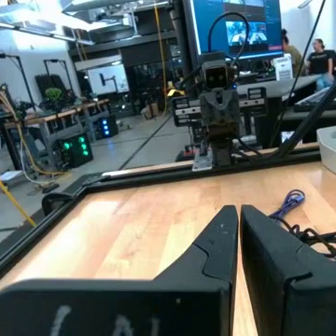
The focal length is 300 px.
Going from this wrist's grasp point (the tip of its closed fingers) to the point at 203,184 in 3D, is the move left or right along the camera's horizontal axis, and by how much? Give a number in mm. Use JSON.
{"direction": "right", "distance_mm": 62}

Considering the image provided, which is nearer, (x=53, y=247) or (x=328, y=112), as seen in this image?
(x=53, y=247)

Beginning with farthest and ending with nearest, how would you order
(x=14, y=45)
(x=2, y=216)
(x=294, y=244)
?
1. (x=14, y=45)
2. (x=2, y=216)
3. (x=294, y=244)

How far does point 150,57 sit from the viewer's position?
5.668 metres

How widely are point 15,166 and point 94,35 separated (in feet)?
8.761

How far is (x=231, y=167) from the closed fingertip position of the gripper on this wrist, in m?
0.658

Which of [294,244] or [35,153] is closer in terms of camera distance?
[294,244]

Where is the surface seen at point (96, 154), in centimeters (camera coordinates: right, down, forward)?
(-108.4, -20.9, 489.0)

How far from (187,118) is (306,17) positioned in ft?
15.947

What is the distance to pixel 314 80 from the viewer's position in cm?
125.6

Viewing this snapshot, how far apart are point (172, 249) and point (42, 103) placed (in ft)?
16.070

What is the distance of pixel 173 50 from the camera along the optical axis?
5576 mm

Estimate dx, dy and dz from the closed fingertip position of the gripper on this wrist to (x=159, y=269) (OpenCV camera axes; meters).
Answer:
(-0.035, 0.123, 0.323)

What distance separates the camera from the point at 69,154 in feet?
15.297

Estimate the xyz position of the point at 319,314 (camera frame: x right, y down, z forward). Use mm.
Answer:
(24, 23, 44)

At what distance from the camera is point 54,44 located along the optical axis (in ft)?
18.518

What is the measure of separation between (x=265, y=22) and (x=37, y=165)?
3.957 metres

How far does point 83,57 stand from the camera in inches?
220.34

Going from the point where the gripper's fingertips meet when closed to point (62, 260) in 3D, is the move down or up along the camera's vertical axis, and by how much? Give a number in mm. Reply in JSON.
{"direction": "down", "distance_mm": 131}

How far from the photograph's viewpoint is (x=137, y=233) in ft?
1.808

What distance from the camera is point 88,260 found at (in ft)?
1.629

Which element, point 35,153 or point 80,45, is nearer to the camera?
point 35,153

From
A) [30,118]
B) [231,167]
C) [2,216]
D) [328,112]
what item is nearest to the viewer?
[231,167]

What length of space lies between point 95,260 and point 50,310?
48.4 cm

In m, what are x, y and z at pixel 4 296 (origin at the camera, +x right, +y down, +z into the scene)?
(-0.019, 0.015, 0.039)

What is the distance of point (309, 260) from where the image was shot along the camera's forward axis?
2.46 inches

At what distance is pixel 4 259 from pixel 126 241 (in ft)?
0.652
